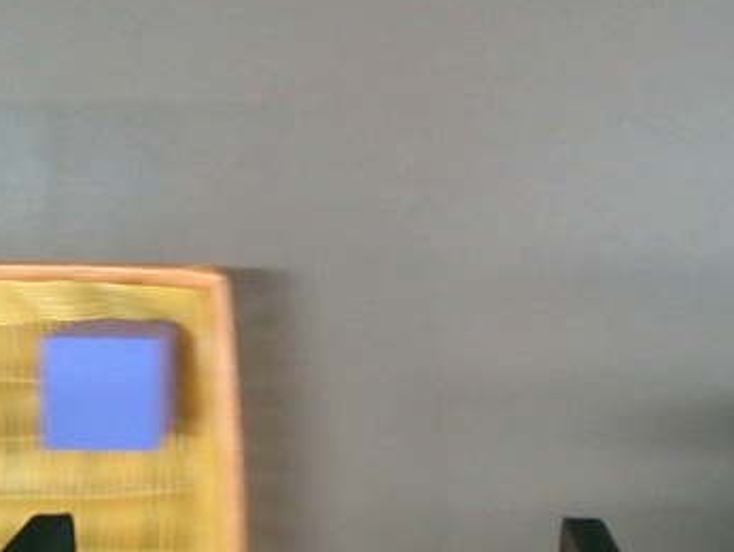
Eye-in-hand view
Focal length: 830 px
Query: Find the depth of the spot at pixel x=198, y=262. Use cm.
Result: 49.5 centimetres.
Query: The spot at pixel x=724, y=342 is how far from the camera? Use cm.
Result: 51.1 centimetres.
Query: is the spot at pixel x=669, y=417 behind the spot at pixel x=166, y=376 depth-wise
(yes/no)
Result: Yes.
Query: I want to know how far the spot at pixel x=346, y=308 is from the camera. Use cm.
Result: 50.0 centimetres.
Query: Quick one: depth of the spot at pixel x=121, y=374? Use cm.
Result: 42.8 centimetres.
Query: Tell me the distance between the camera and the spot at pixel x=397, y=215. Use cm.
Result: 49.8 centimetres.
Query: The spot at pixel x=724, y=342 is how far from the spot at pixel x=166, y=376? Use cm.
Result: 33.7 centimetres.
